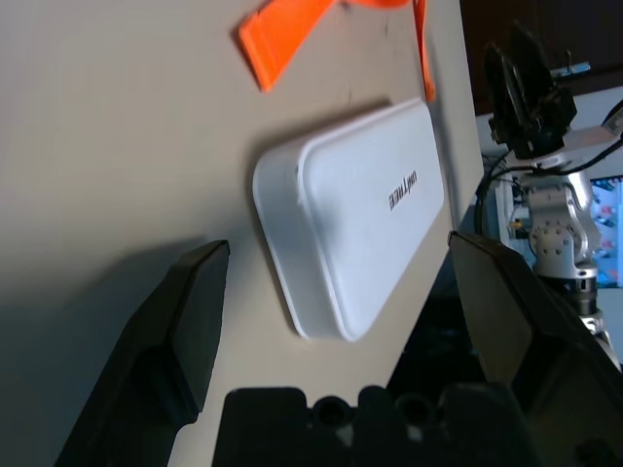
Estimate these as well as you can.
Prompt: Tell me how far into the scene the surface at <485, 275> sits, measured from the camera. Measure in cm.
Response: It's about 9.9 cm away.

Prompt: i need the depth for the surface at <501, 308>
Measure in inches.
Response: It's 3.5 in away.

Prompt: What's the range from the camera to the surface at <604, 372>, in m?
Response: 0.065 m from the camera.

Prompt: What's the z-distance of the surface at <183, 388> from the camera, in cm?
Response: 8.3 cm from the camera.

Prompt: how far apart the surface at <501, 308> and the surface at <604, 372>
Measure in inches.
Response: Looks like 1.0 in.

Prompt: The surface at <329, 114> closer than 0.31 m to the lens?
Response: Yes

